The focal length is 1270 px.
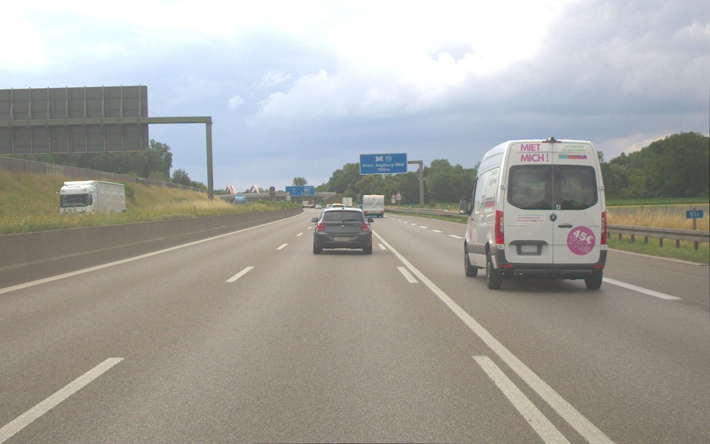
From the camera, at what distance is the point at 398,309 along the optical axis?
59.2ft

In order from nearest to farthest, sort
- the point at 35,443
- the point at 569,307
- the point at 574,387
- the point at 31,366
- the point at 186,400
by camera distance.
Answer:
1. the point at 35,443
2. the point at 186,400
3. the point at 574,387
4. the point at 31,366
5. the point at 569,307

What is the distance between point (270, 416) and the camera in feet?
29.5

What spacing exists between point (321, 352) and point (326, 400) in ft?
9.76

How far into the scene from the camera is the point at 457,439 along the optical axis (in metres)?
8.20

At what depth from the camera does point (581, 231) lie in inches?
809

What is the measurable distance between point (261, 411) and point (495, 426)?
175 cm

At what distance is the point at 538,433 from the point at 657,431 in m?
0.87

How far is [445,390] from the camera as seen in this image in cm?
1038

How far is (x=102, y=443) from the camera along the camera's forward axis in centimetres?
799

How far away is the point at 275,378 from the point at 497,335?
4.30m

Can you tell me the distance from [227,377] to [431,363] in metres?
2.12

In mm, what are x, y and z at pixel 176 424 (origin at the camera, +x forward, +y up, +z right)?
(8732, -1413, -1217)

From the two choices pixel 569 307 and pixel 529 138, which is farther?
pixel 529 138

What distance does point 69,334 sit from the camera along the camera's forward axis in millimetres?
14632

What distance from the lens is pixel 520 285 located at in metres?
21.1

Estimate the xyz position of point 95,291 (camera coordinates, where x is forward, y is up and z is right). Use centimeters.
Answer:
(2148, -124, -435)

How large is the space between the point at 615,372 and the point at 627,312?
20.4 ft

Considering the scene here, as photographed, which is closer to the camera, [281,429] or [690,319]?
[281,429]

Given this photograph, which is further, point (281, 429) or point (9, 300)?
point (9, 300)

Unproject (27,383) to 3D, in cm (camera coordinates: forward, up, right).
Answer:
(1066, -139, -274)

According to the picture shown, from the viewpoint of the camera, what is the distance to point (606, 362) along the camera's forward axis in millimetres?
12542

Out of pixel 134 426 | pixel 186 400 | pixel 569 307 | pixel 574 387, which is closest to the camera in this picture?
pixel 134 426
